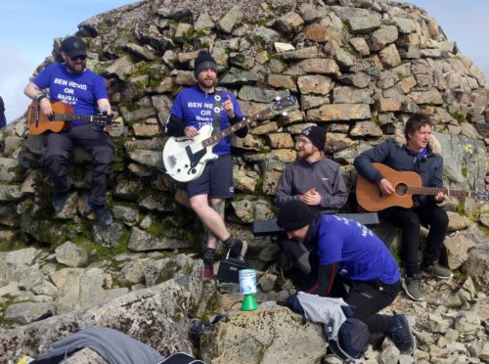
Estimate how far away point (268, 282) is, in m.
7.605
